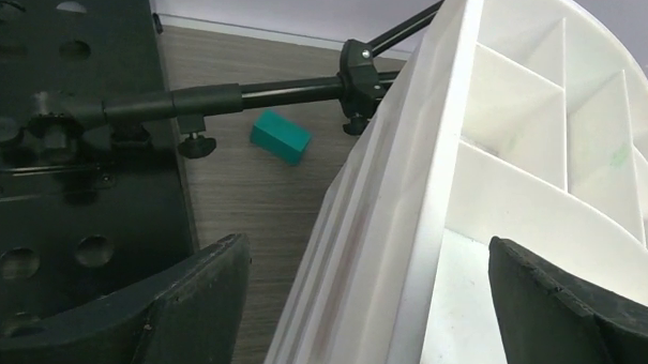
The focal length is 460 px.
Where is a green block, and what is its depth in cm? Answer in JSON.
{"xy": [280, 136], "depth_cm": 42.5}
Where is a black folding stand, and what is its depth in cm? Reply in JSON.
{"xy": [190, 102], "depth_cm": 32.5}
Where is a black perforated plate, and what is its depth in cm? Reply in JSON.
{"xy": [18, 147], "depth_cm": 32.1}
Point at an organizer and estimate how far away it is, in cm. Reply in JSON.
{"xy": [522, 200], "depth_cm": 19.2}
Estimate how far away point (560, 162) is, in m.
0.20
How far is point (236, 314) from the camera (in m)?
0.13
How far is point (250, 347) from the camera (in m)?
0.35
